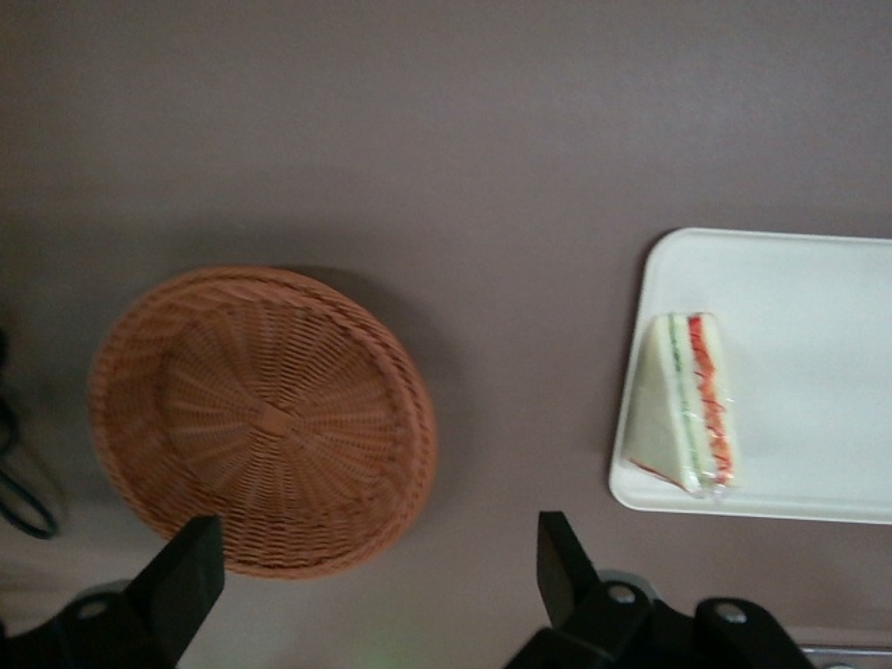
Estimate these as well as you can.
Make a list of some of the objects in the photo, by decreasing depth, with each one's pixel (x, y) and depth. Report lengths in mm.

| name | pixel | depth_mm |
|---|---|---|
| brown wicker basket | [268, 402] | 478 |
| white rectangular tray | [806, 321] | 457 |
| wrapped sandwich | [679, 429] | 414 |

